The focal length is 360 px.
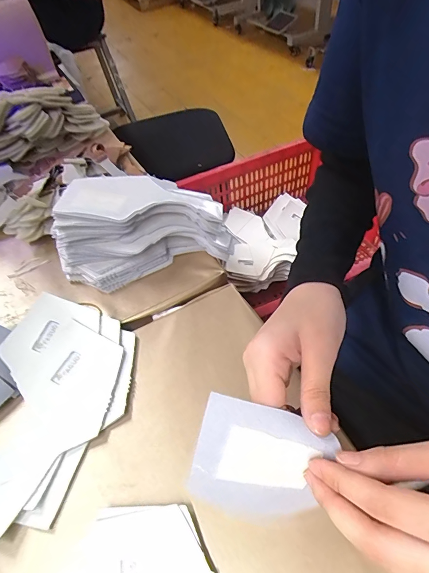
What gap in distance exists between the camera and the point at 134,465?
0.977 feet

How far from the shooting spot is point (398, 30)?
0.22 m

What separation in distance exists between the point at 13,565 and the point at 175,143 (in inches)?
58.17

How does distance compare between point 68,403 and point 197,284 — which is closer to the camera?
point 68,403

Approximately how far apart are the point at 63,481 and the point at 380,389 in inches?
12.26

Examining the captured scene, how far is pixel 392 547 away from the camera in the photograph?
167mm

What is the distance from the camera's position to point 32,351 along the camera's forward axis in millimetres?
352

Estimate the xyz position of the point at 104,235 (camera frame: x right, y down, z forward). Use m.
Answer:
(-0.121, -0.056, 0.394)

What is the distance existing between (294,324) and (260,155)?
2.358 feet

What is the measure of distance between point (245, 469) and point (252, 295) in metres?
0.61

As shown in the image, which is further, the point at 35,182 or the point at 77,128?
the point at 77,128

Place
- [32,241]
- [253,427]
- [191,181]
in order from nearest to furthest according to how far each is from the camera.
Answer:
[253,427] → [32,241] → [191,181]

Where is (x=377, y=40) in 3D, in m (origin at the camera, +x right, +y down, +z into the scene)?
(0.104, -0.157, 0.231)

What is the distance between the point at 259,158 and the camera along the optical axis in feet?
2.86

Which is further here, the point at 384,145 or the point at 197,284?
the point at 197,284

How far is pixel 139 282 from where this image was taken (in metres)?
0.42

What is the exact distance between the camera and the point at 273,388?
225mm

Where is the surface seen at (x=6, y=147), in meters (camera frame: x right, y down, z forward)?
(-0.337, -0.225, 0.582)

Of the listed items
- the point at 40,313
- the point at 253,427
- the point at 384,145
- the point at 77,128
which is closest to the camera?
the point at 253,427

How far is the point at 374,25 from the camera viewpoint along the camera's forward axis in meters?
0.23

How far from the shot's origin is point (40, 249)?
0.47 metres

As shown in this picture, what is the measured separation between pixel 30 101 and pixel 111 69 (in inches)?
61.26

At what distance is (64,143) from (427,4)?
57.6 cm
